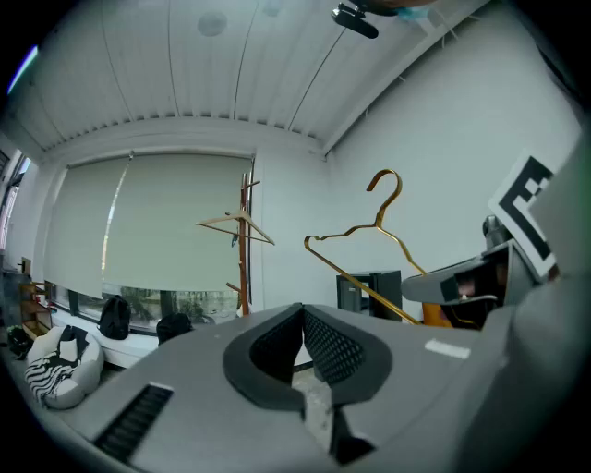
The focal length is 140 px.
How far from the camera would you say the spot at column 303, row 115 is? Measure in m. Format: JSON
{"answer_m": 1.41}
How far from the camera would you say the spot at column 231, row 297 is? Measure in m. Format: JSON
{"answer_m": 1.34}
How far from the camera would you say the spot at column 416, row 226 is? Measure in m. Format: JSON
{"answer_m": 0.89}
How far from the camera would you say the spot at column 355, row 177 is? Measure in m. Format: JSON
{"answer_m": 1.47}
How far from the camera would you say the spot at column 303, row 200 is? Measure in m. Format: JSON
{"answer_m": 1.57}
How far from the camera would you say the spot at column 264, row 138 is? Measure in m. Format: JSON
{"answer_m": 1.51}
